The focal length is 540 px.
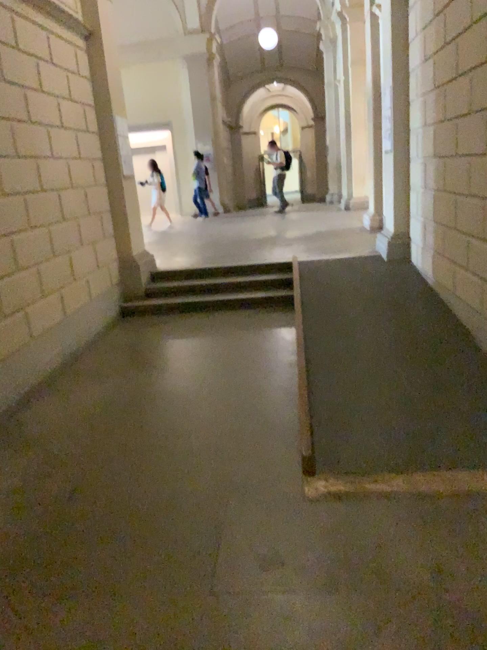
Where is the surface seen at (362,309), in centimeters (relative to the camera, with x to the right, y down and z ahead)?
(106, -7, 477)

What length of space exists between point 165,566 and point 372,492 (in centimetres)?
99

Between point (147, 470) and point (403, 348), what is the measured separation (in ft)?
6.77

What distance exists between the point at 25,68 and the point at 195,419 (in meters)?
3.17

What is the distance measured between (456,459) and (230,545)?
1223 millimetres

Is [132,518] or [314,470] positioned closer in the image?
[132,518]

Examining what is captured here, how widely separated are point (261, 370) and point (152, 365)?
3.17 ft

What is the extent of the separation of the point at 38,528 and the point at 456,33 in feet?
13.7

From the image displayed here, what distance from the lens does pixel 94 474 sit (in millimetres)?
2916

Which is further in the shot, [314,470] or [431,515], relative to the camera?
[314,470]

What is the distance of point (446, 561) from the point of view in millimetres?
2066

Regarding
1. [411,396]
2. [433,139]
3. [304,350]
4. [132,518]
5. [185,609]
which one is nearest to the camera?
[185,609]

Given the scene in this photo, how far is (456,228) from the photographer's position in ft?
13.8

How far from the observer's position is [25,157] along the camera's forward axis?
4.28m

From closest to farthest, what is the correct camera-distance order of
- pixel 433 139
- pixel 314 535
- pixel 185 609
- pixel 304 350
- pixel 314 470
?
1. pixel 185 609
2. pixel 314 535
3. pixel 314 470
4. pixel 304 350
5. pixel 433 139

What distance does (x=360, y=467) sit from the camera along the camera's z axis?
2701 mm

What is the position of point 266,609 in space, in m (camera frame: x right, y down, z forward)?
(0.08, 1.03, 1.92)

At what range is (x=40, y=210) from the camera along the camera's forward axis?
4512 millimetres

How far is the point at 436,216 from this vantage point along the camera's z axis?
4734 mm

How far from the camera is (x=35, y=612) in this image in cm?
200

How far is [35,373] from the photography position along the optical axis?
422 centimetres

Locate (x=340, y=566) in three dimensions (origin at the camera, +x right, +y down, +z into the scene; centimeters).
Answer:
(38, 96, 209)

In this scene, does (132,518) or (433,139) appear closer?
(132,518)
